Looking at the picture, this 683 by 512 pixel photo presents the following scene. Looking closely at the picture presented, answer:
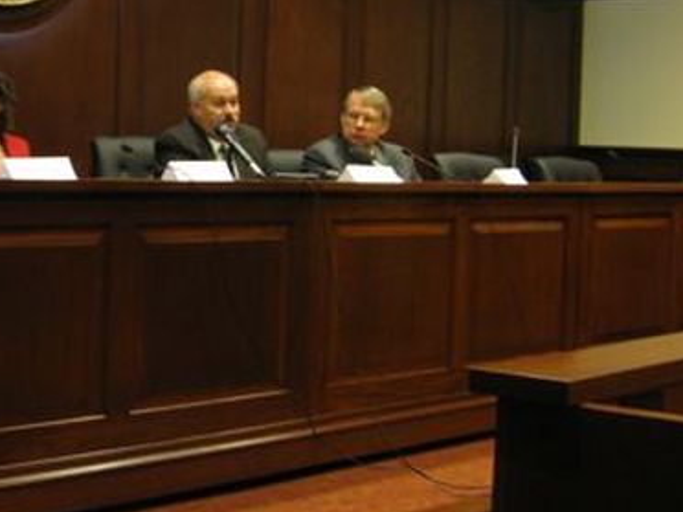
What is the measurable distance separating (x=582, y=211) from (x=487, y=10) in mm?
3380

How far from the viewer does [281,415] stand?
3.84 m

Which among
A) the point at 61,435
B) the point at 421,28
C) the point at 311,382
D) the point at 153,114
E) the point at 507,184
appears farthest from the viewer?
the point at 421,28

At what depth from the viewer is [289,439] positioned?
3841mm

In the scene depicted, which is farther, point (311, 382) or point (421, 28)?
point (421, 28)

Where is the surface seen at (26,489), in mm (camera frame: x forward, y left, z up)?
(3183, 749, -556)

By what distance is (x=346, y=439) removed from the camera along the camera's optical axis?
4.03 meters

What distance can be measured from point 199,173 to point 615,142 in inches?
214

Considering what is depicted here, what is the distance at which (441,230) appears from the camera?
4.36m

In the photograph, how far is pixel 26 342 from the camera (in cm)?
318

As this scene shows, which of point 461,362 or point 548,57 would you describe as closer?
point 461,362

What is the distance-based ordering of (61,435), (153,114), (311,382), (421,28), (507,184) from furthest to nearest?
(421,28) → (153,114) → (507,184) → (311,382) → (61,435)

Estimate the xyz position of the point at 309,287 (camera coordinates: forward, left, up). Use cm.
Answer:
(390, 9, -9)

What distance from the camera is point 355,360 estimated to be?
13.4 feet

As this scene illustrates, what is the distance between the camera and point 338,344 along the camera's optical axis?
4.01m

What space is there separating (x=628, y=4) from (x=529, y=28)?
29.5 inches

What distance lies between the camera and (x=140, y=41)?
588 centimetres

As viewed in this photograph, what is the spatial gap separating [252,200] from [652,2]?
565cm

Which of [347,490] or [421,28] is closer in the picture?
[347,490]

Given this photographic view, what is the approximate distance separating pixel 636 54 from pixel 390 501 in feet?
18.7

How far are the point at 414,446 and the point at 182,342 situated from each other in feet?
3.44

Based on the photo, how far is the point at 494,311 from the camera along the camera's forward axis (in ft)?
15.1

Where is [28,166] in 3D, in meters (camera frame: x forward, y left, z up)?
(3.68, 0.87, 0.25)
